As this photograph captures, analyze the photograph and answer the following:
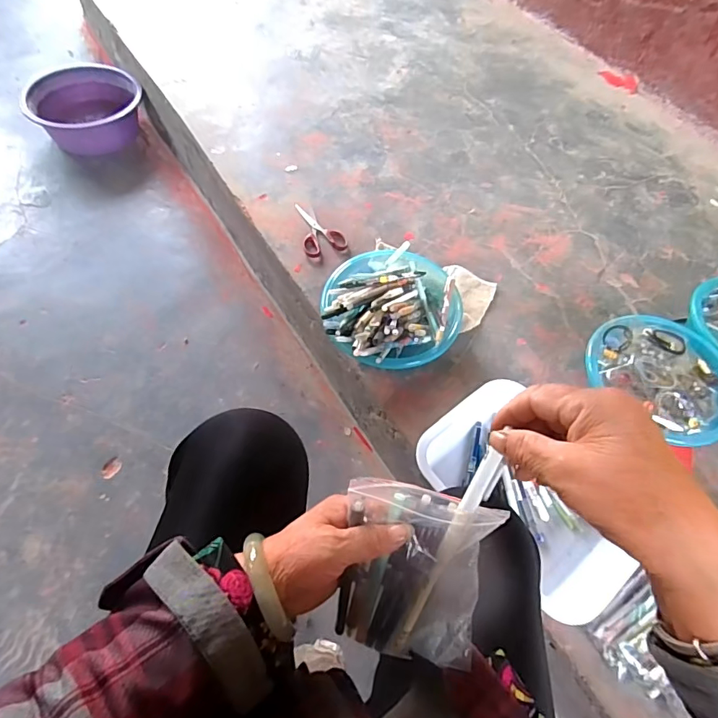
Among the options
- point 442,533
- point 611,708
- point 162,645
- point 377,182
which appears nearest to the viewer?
point 162,645

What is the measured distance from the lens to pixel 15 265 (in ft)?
3.400

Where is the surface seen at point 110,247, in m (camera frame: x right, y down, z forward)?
(-0.579, -0.259, 1.102)

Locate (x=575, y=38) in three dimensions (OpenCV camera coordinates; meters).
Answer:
(0.672, -0.993, 1.464)

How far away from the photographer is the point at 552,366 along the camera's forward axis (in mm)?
812

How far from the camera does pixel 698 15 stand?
119.0 centimetres

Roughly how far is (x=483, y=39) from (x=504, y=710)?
1.669 m

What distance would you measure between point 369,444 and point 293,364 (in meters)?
0.231

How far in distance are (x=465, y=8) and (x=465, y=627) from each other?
179.4 cm

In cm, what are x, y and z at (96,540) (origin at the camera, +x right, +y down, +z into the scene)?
(-43.8, 30.3, 78.8)

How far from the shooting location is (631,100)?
4.352 ft

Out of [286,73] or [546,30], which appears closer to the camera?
[286,73]

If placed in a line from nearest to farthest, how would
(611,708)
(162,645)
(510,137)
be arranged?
(162,645), (611,708), (510,137)

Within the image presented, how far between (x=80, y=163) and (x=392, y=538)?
4.353ft

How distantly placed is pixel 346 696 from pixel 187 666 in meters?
0.126

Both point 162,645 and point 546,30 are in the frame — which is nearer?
point 162,645

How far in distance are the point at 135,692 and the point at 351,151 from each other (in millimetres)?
1047

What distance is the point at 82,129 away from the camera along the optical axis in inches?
49.28

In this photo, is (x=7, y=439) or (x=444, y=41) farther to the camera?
(x=444, y=41)

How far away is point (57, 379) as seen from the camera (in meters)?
0.909

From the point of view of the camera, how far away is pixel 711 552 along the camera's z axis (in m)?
0.206

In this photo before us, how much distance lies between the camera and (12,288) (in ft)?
3.295

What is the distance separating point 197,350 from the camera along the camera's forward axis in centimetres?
97.0
